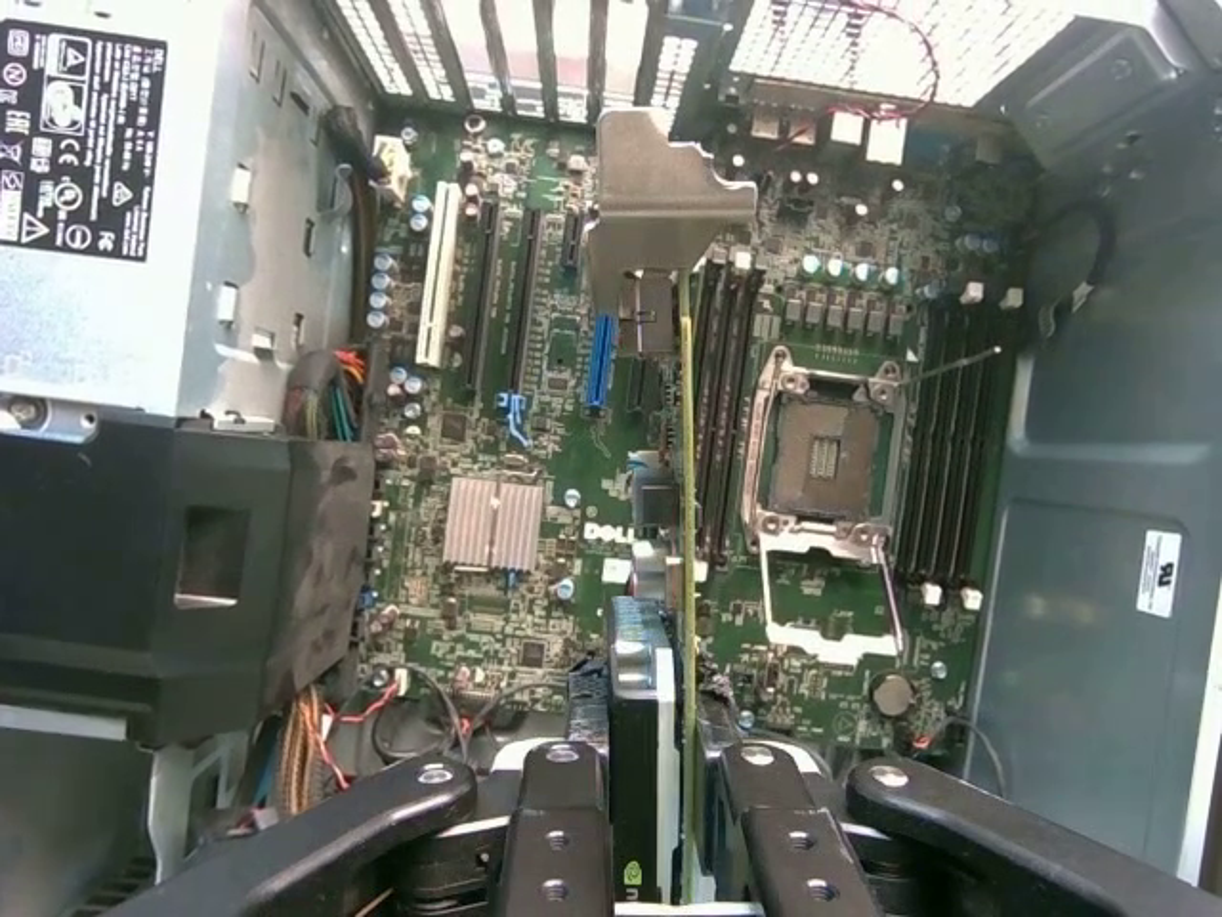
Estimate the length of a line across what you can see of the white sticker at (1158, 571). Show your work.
Actual size ≈ 3.0 cm
Endpoints: (1153, 614), (1164, 531)
Size in the image = √((1164 - 1153)² + (614 - 531)²) = 84 px
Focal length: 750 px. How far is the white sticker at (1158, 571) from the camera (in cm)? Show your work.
Distance = focal length × actual size / size in the image = 750 × 3.0 / 84 = 26.8 cm
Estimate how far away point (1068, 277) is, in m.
0.34
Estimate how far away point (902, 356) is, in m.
0.37
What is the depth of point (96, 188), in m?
0.22
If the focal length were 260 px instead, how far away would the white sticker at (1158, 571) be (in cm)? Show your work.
Distance = focal length × actual size / size in the image = 260 × 3.0 / 84 = 9.3 cm
